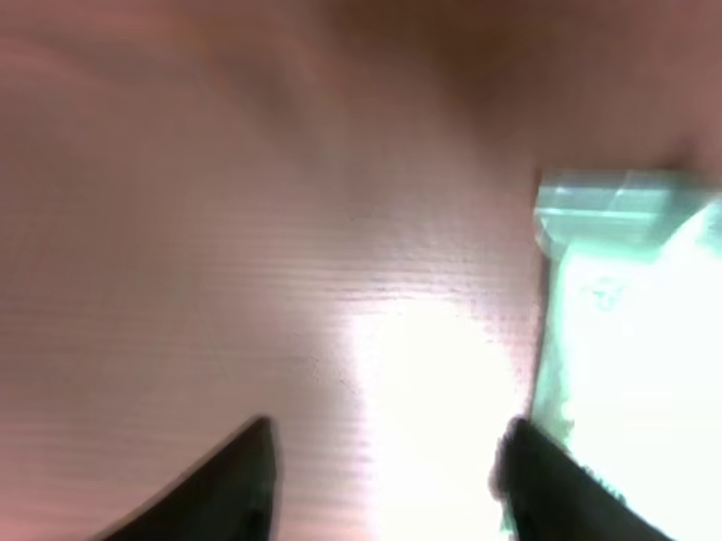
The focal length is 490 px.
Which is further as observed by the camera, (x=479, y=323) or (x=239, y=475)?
(x=479, y=323)

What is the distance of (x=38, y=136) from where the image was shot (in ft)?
0.478

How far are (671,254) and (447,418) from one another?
0.087 metres

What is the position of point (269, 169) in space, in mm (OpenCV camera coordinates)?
(-26, -29, 142)

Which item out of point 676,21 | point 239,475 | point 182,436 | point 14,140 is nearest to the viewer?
point 239,475

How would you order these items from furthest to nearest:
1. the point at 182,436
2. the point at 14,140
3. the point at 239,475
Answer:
the point at 182,436 > the point at 14,140 > the point at 239,475

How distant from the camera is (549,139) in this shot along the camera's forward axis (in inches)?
5.13

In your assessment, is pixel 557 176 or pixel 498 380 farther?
pixel 498 380

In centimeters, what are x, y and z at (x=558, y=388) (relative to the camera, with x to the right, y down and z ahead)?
(6.3, 3.8, 15.2)

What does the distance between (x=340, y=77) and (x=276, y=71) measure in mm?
17

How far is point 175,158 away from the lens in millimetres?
144

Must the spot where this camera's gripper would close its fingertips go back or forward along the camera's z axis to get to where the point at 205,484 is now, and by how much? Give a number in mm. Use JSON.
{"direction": "back", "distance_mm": 28}

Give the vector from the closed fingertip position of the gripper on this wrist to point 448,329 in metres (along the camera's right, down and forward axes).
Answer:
(0.024, -0.015, 0.059)

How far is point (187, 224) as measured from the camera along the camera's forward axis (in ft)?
0.496

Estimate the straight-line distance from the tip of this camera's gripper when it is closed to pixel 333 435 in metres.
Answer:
0.084

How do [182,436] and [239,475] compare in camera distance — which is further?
[182,436]

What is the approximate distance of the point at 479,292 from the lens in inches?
5.86

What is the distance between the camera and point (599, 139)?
129 mm

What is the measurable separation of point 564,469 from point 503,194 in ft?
0.280

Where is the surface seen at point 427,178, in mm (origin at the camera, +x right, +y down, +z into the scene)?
(19, -26, 138)

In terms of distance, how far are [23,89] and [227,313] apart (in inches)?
3.37

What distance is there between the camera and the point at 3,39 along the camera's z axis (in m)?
0.137

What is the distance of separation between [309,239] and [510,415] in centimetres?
9.0

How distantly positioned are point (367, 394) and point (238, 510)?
9.4cm

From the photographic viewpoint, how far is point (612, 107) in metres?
0.126

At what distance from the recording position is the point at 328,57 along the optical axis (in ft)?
0.424

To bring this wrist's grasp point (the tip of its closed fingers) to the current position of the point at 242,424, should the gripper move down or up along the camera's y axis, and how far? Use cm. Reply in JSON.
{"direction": "down", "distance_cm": 2.1}
